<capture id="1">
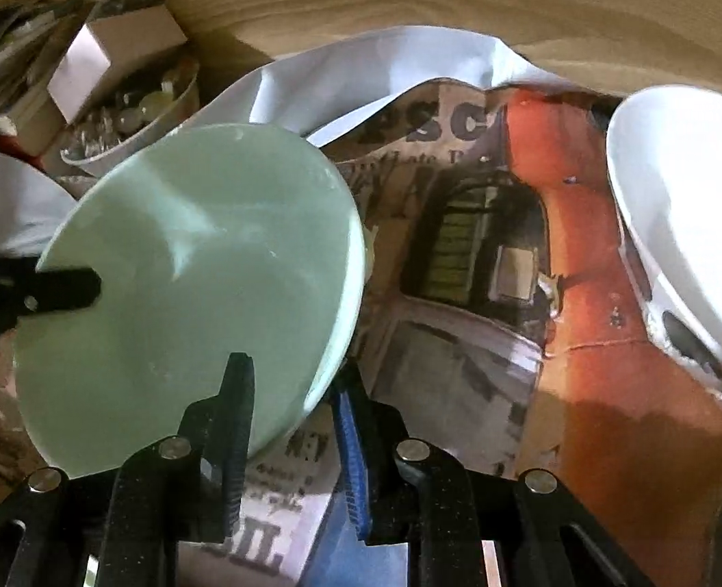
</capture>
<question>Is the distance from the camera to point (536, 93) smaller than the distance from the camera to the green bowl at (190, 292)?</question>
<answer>Nope</answer>
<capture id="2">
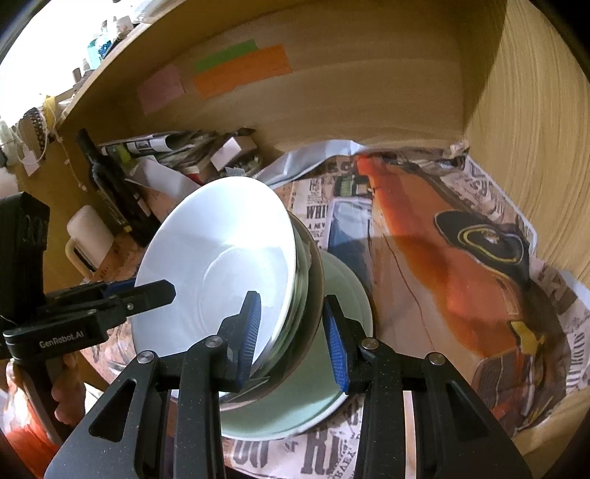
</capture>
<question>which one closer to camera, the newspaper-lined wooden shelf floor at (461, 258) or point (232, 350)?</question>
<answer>Point (232, 350)</answer>
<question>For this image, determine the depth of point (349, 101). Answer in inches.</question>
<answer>13 in</answer>
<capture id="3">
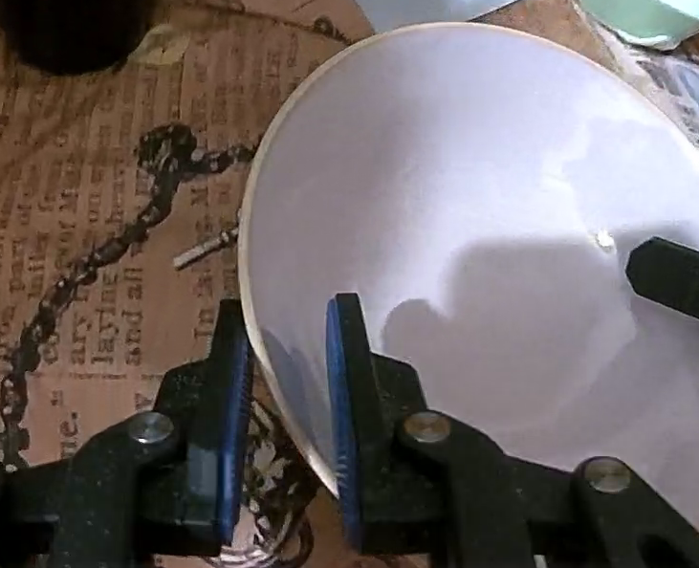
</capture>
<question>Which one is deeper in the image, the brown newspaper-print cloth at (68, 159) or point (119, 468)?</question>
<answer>The brown newspaper-print cloth at (68, 159)</answer>
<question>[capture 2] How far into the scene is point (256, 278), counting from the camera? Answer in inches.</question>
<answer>6 in</answer>
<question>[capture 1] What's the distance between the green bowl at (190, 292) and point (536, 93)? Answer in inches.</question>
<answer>8 in</answer>
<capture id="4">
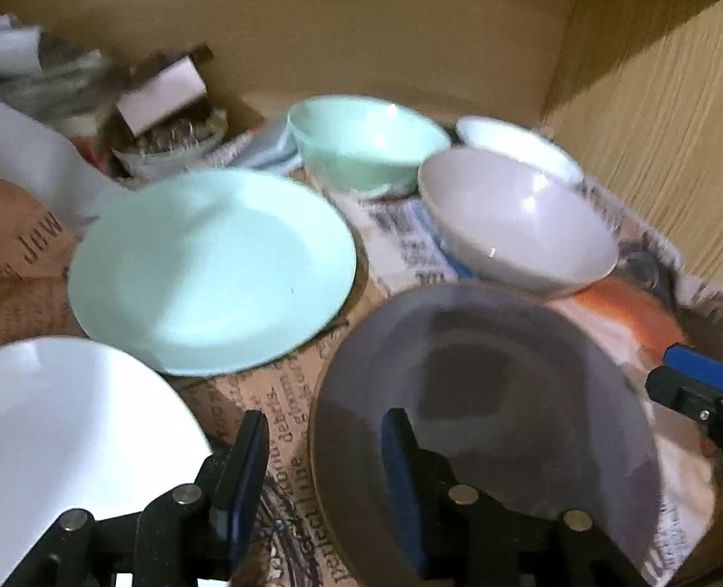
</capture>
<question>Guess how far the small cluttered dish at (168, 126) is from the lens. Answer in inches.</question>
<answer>11 in</answer>
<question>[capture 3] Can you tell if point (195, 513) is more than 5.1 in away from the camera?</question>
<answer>Nope</answer>
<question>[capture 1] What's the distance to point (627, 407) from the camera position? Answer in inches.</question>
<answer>5 in</answer>
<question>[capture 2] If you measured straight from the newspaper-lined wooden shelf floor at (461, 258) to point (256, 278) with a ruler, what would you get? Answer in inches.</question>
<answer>8 in</answer>
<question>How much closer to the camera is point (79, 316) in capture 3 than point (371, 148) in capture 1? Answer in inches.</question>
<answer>2 in</answer>
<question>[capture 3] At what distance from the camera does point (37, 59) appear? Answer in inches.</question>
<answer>9 in</answer>
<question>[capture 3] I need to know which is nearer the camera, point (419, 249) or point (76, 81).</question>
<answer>Point (419, 249)</answer>
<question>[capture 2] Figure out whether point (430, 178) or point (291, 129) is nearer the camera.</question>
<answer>Point (430, 178)</answer>
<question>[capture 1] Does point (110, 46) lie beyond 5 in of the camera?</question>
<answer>Yep</answer>
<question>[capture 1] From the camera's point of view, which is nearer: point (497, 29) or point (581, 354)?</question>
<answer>Point (581, 354)</answer>
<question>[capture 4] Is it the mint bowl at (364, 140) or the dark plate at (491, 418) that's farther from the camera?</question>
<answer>The mint bowl</answer>
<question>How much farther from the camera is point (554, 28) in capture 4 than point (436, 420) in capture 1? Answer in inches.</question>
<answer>9 in</answer>
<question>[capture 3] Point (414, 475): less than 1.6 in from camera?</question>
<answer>Nope</answer>
